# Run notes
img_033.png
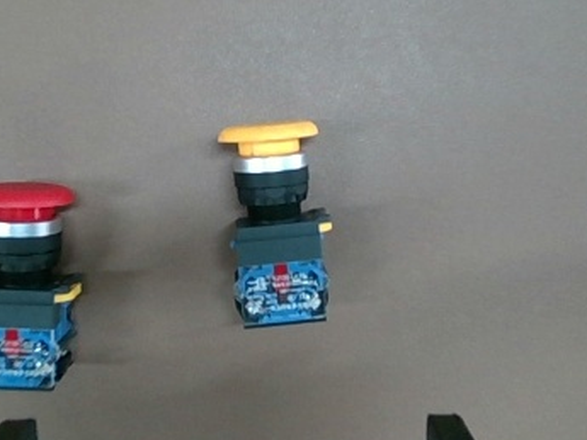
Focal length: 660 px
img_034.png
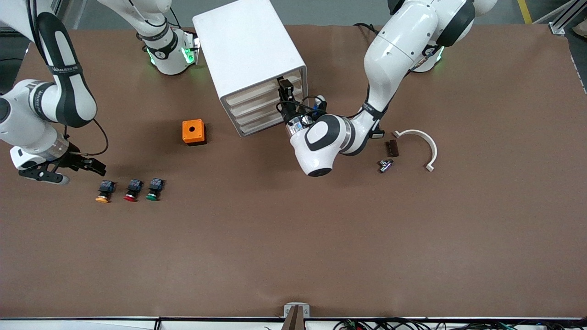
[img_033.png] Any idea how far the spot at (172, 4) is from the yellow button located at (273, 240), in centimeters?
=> 10.6
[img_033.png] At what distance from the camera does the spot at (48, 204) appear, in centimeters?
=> 24.7
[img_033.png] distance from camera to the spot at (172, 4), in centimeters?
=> 26.5
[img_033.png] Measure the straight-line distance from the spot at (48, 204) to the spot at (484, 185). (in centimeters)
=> 17.8
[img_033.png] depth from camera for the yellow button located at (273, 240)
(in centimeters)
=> 25.5
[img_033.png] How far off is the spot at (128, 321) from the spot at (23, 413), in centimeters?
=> 6.0
